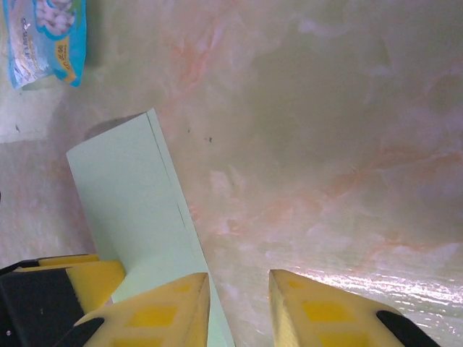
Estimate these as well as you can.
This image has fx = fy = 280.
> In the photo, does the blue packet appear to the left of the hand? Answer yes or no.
Yes.
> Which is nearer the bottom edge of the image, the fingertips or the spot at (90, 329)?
The spot at (90, 329).
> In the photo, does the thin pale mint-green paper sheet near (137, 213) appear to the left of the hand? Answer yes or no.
Yes.
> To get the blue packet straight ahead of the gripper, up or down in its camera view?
Up.
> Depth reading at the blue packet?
20.0 cm.
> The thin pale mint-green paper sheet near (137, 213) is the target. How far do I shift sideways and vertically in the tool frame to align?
7.4 cm left, 4.4 cm down.
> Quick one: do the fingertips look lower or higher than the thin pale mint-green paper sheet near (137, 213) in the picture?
Lower.
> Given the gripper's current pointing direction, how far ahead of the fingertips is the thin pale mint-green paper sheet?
11.1 cm.
